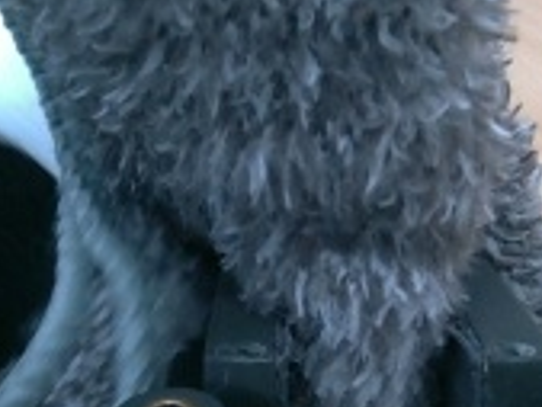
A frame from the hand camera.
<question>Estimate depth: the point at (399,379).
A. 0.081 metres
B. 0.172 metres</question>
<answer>A</answer>
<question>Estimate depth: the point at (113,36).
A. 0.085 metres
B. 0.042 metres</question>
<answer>A</answer>
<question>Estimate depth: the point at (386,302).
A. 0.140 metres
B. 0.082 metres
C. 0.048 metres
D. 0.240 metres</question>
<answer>B</answer>
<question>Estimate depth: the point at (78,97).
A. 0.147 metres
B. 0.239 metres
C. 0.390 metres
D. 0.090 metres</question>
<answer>D</answer>
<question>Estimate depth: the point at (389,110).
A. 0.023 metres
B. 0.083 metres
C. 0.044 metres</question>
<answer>B</answer>
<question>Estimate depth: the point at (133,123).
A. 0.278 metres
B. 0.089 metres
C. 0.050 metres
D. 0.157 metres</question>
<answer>B</answer>
